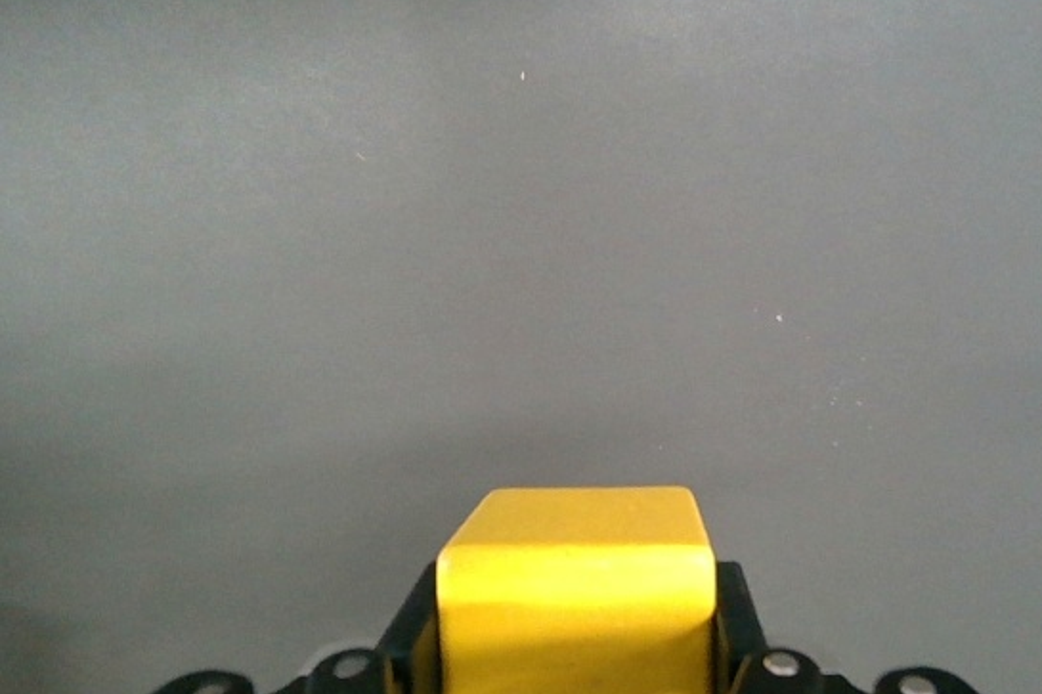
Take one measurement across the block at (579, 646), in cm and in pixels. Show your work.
True size ≈ 5.0 cm
Edge pixels: (442, 646), (710, 646)
Size in the image = 710 - 442 = 268 px
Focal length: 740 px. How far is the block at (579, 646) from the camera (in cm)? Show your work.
Distance from the camera = focal length · true size / size in the image = 740 · 5.0 / 268 = 13.8 cm
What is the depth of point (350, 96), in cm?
48.1
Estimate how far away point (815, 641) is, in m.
0.575
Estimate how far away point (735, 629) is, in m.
0.129
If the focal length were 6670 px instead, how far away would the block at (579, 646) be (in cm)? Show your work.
Distance from the camera = focal length · true size / size in the image = 6670 · 5.0 / 268 = 124.4 cm
